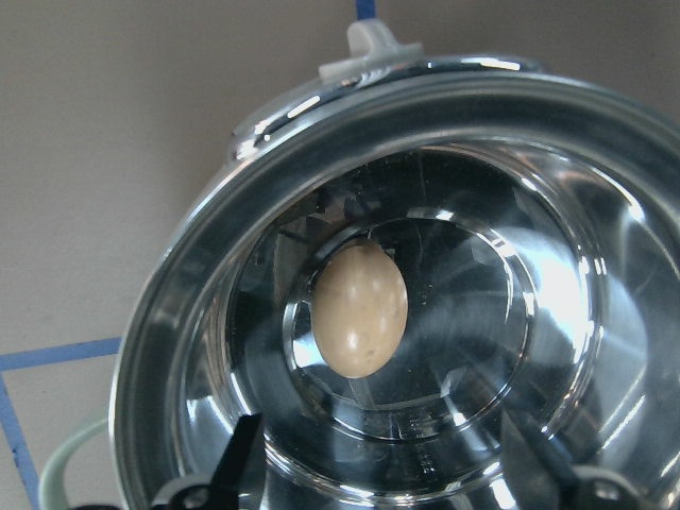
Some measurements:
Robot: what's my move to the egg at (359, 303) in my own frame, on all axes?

It needs 0.3 inches left, 1.7 inches up and 0.1 inches back.

